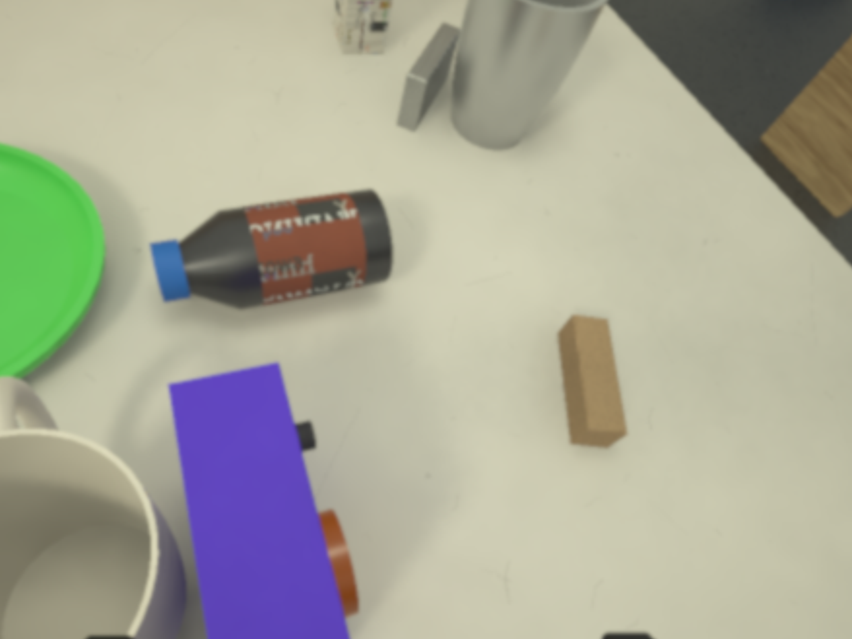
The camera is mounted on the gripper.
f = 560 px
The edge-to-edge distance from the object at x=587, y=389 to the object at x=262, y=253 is 10 cm.
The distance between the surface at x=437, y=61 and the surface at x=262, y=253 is 21 cm.
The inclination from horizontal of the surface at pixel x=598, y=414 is 1 degree.
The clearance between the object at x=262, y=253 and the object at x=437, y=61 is 11 cm.
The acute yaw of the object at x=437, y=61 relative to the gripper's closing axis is 67 degrees.
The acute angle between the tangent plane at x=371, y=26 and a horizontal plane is 90 degrees.
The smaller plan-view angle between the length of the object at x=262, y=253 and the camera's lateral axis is 22 degrees.
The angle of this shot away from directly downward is 35 degrees.
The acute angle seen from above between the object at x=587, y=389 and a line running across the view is 89 degrees.
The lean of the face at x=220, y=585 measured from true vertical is 90 degrees.
